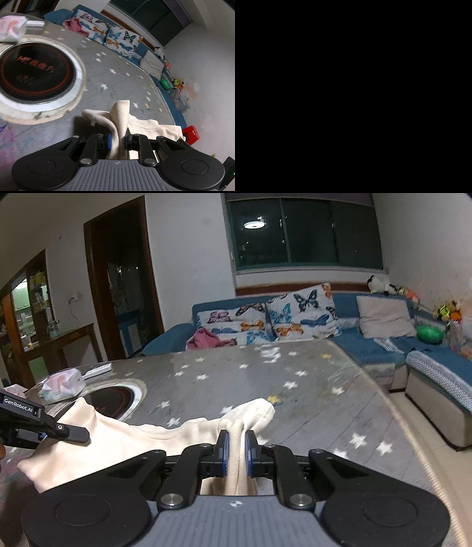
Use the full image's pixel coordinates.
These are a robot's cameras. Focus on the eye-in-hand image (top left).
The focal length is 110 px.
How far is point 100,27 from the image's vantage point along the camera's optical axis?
4.521ft

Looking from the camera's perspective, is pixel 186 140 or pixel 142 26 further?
pixel 142 26

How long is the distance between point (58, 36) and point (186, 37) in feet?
10.544

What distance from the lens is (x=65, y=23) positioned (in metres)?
1.004

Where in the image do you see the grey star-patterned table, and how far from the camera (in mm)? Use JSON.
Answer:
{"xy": [114, 76], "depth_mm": 395}

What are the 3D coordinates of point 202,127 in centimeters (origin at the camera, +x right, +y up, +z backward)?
(157.3, -45.2, -155.4)

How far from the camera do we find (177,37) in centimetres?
241.4

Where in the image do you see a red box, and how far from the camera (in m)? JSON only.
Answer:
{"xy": [191, 134], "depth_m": 1.442}

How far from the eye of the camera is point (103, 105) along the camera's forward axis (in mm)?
269

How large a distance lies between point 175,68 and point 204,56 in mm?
856

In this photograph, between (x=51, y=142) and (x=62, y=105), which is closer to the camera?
(x=51, y=142)

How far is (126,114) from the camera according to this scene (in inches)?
5.64

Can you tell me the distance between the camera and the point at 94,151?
0.072 meters

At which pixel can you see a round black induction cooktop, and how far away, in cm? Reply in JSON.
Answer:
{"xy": [34, 73], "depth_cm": 18.7}

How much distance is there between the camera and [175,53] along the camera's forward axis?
242.2cm

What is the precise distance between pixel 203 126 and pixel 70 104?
7.188 ft

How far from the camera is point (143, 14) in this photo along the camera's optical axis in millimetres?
1982

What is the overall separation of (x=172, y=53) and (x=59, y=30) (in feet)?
9.722

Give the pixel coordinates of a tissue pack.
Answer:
(11,29)

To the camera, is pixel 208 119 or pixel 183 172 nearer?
pixel 183 172

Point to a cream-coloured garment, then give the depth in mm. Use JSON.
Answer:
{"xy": [117, 117], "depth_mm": 140}

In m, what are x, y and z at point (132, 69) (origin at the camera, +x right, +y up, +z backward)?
(0.080, 0.184, -0.572)

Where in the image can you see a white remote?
[35, 23]
